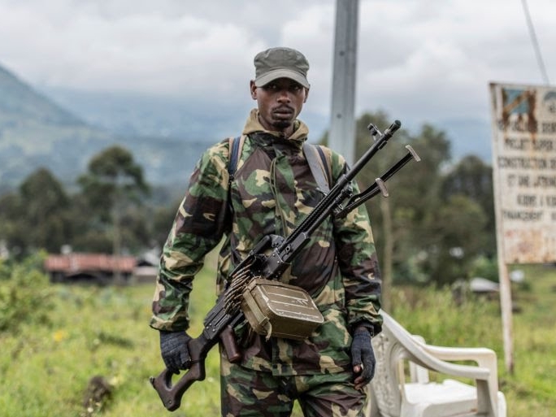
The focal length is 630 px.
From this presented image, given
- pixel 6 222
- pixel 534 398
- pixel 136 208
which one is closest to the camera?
pixel 534 398

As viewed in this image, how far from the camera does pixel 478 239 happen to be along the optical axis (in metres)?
29.4

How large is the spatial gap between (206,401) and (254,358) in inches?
96.9

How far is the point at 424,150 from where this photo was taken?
37.3 metres

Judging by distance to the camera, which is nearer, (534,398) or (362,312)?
(362,312)

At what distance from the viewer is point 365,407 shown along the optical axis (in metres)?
3.57

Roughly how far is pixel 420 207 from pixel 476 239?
3.08 m

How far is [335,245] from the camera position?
99.9 inches

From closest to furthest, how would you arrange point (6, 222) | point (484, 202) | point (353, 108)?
point (353, 108) → point (484, 202) → point (6, 222)

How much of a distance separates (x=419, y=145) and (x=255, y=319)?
34833mm

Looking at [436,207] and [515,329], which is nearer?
[515,329]

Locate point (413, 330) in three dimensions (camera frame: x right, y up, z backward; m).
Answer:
(1.30, -1.18, -6.09)

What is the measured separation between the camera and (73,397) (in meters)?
4.58

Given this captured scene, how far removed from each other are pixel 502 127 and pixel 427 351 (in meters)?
3.36

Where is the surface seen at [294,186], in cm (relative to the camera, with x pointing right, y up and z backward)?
(6, 8, -243)

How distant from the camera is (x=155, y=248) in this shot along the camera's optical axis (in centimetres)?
7558

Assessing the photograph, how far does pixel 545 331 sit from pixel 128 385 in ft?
18.8

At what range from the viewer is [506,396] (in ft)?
16.1

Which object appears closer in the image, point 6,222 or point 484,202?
point 484,202

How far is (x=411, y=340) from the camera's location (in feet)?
10.3

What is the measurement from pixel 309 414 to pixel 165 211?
62.3 metres

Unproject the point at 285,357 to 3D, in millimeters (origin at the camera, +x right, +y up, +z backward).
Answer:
(29, -550, -2329)

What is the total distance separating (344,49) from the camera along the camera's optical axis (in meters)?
4.00
